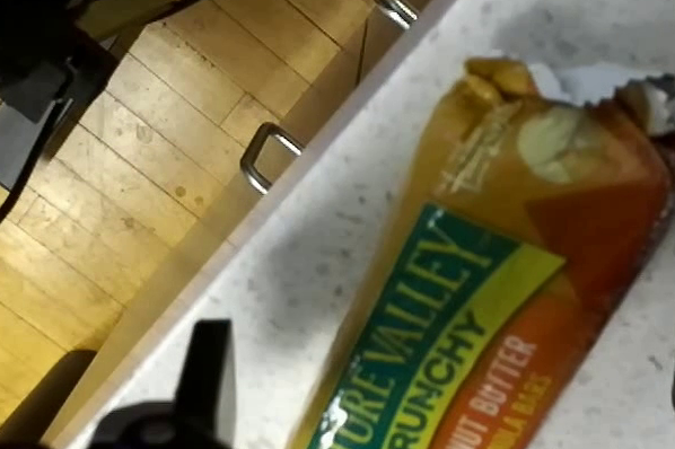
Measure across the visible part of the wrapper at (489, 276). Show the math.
Real size: about 4.0 cm
Opposite edges: (392, 216), (594, 341)
Size in pixels = sqrt((594 - 392)^2 + (341 - 216)^2) = 238 px
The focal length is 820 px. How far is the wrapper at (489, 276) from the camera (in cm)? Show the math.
Distance = focal length * real size / size in pixels = 820 * 4.0 / 238 = 13.8 cm
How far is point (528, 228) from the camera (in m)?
0.13
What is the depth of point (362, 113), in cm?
15.5
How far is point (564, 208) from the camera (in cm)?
13.2
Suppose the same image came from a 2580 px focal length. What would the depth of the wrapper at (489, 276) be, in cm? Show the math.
Distance = focal length * real size / size in pixels = 2580 * 4.0 / 238 = 43.4 cm
